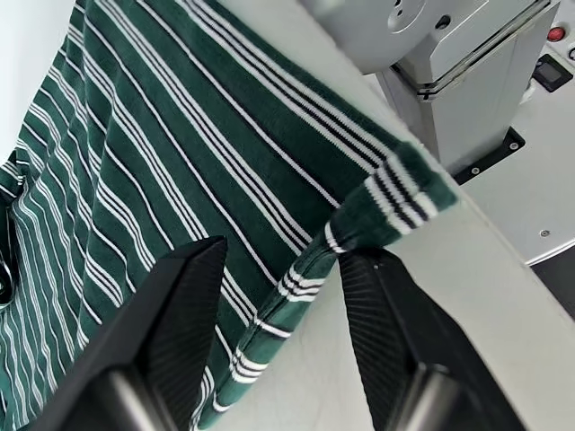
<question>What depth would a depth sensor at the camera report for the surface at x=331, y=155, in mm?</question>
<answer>Approximately 105 mm.</answer>
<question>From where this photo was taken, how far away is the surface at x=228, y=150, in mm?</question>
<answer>Approximately 132 mm.</answer>
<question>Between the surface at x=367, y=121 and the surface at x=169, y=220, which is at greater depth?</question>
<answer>The surface at x=169, y=220.</answer>
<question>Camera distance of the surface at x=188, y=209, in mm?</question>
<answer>Approximately 146 mm.</answer>
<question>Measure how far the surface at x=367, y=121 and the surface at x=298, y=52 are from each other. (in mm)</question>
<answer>Approximately 46 mm.</answer>
